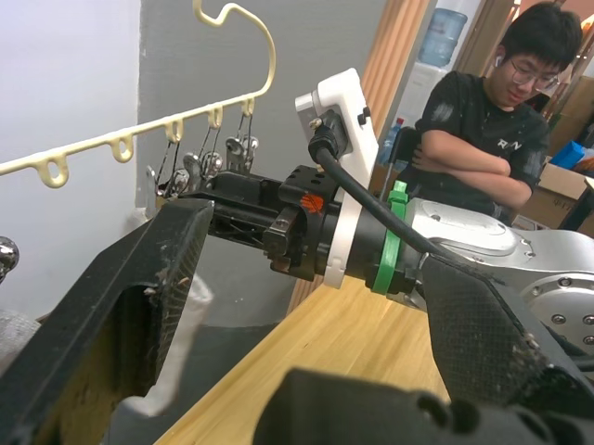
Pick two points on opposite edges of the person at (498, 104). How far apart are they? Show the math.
Real size ~ 33.2 cm
Endpoints: (435, 85), (544, 119)
Size in the image = sqrt((544 - 435)**2 + (119 - 85)**2) = 114 px
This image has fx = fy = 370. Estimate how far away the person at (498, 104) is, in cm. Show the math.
Depth = focal length * real size / size in the image = 370 * 33.2 / 114 = 107.8 cm
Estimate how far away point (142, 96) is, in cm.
97.1
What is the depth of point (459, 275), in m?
0.086
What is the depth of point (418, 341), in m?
0.455
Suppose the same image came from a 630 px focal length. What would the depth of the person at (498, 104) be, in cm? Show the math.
Depth = focal length * real size / size in the image = 630 * 33.2 / 114 = 183.5 cm
